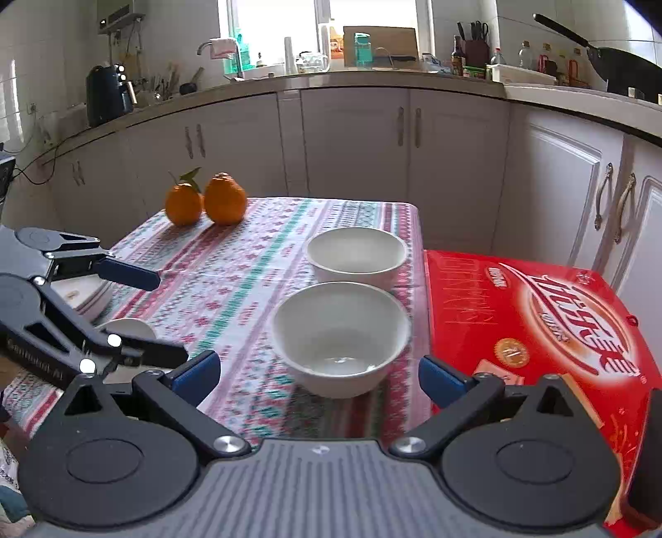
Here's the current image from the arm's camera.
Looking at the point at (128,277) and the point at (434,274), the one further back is the point at (434,274).
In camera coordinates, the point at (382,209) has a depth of 55 cm.
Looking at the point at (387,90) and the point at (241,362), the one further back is the point at (387,90).
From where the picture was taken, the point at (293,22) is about 119 cm away.
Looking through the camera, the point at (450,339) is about 29 cm away.
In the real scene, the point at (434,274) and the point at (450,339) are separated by 12 cm, point to point.
